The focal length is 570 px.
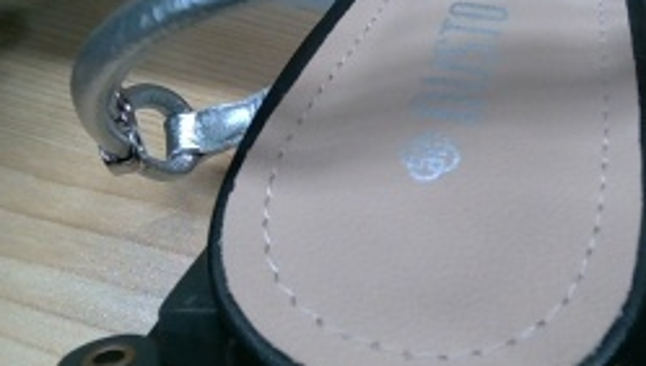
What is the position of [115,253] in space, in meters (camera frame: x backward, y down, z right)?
(-0.132, 0.016, -0.046)

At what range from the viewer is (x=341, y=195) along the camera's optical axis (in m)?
0.061

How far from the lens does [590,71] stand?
0.067 meters

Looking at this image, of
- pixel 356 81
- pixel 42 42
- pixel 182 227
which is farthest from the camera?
pixel 42 42

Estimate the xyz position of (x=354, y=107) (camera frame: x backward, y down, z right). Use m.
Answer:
(-0.069, -0.009, 0.004)

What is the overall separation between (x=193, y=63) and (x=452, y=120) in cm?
11.5

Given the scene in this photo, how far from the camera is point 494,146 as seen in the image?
6.1cm

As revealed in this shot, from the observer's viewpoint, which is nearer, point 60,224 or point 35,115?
point 60,224

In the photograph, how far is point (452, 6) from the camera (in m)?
0.078

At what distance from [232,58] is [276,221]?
0.112 meters

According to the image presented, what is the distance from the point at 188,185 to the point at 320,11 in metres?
0.067

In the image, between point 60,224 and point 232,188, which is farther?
point 60,224

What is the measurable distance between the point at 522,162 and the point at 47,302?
0.358 feet

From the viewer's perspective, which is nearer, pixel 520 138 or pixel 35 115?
pixel 520 138

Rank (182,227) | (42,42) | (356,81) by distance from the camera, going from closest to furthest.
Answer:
1. (356,81)
2. (182,227)
3. (42,42)

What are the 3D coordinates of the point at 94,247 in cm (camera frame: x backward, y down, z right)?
(-13.4, 1.5, -5.1)

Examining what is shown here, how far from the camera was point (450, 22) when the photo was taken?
7.6 centimetres

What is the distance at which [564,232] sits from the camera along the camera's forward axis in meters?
0.053

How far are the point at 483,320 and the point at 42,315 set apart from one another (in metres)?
0.107

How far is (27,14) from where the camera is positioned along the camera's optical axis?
192mm

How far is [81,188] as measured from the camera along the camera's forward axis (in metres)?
0.145

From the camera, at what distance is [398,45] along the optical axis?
75 mm
